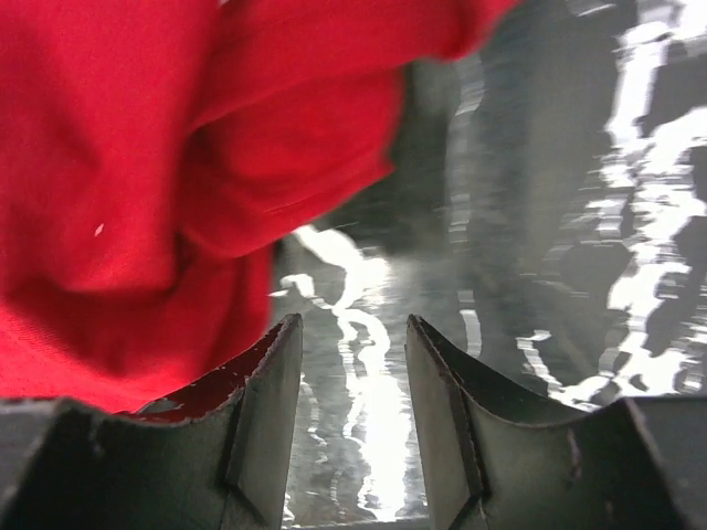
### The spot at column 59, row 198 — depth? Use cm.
roughly 11.1 centimetres

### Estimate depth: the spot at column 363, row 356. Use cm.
roughly 19.6 centimetres

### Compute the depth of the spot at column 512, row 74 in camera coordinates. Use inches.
roughly 5.8 inches

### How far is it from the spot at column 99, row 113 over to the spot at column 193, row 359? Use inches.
roughly 3.0 inches

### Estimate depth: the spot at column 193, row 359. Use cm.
roughly 13.8 centimetres

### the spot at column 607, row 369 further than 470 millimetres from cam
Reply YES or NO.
NO

